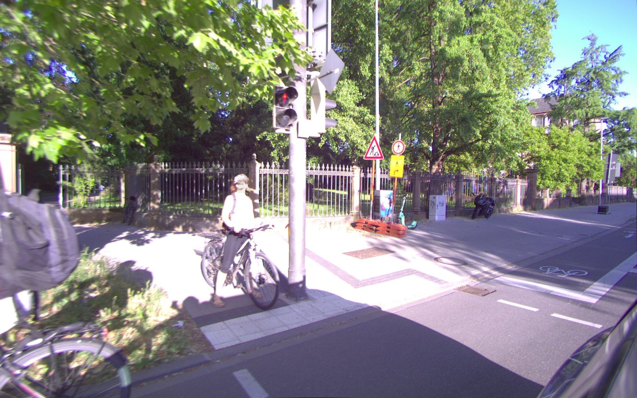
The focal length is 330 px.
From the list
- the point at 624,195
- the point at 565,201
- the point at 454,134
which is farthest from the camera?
the point at 624,195

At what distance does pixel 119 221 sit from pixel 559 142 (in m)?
28.8

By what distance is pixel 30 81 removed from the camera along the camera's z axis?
3.96m

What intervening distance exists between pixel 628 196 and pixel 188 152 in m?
54.9

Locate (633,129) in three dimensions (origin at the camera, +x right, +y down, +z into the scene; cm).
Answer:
(3773, -743, 3895)

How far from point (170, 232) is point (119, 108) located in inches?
219

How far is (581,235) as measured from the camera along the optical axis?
1179 cm

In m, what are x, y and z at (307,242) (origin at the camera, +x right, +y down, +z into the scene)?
(-0.18, 1.19, 8.59)

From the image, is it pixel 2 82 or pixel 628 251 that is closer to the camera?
pixel 2 82

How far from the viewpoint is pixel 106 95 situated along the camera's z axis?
14.0 ft

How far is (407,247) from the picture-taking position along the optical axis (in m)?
8.22

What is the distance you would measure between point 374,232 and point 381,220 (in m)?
0.59

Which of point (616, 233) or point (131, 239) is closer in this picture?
point (131, 239)

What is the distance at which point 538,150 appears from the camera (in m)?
23.1

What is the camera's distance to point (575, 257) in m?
7.85

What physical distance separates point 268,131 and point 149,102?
286 inches

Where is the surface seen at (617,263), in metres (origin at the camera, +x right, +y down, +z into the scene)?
(6.67, 1.44, 7.24)

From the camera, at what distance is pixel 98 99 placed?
419 cm

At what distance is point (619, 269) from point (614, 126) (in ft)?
165

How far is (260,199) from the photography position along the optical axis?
96.0 ft

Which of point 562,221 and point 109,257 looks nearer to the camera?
point 109,257

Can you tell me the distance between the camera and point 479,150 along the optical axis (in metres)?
18.8

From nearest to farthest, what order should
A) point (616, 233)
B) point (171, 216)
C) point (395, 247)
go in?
1. point (395, 247)
2. point (171, 216)
3. point (616, 233)
